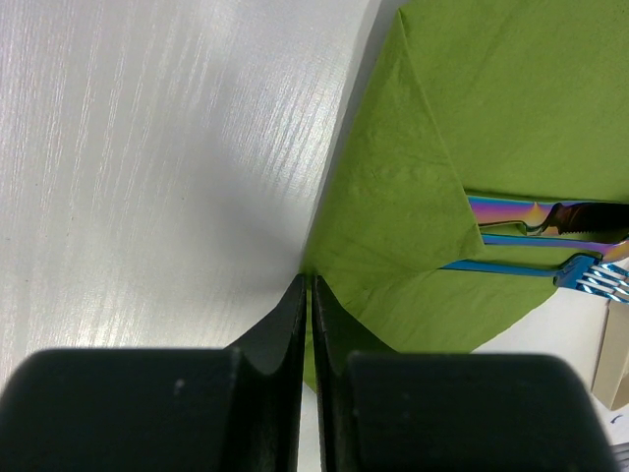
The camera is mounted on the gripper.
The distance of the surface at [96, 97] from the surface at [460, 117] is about 114 mm.
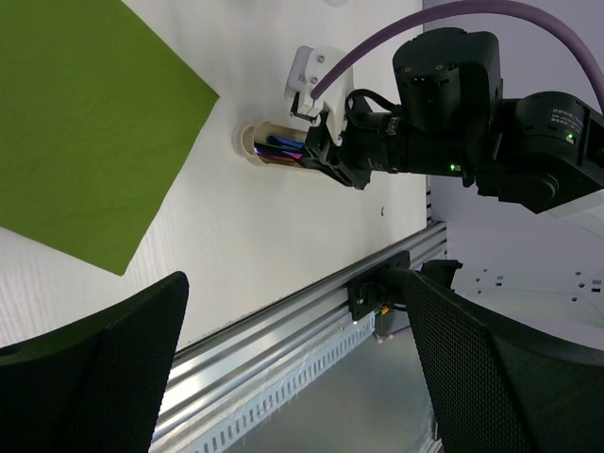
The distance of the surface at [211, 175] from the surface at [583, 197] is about 325 mm.
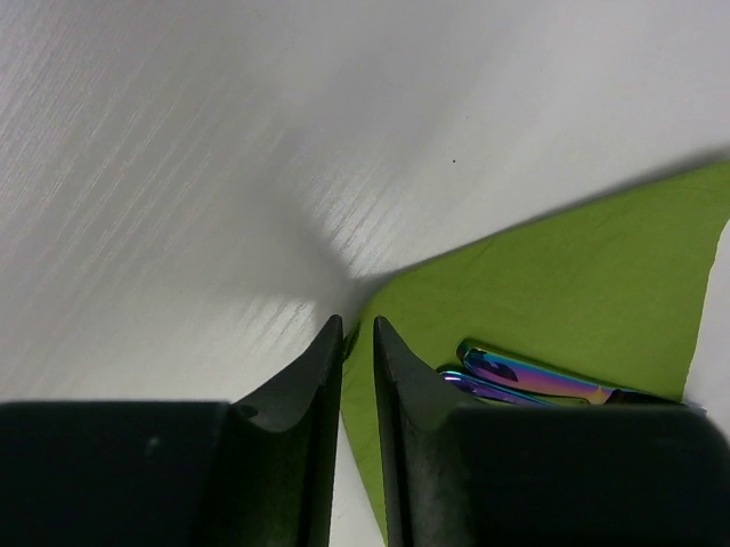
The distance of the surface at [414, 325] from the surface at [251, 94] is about 102 mm.
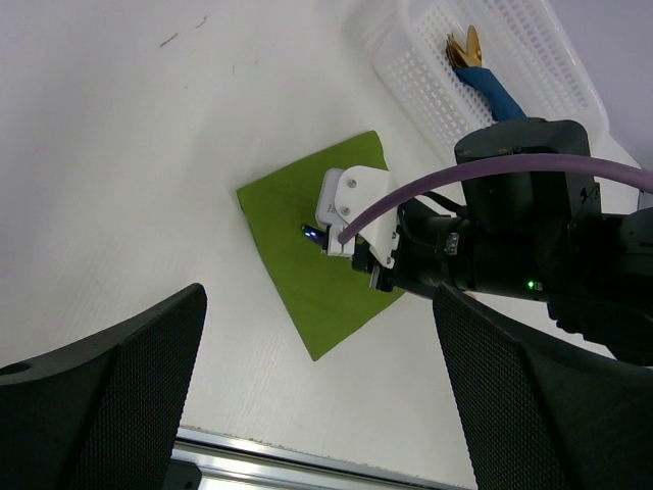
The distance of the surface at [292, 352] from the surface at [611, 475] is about 363 mm.
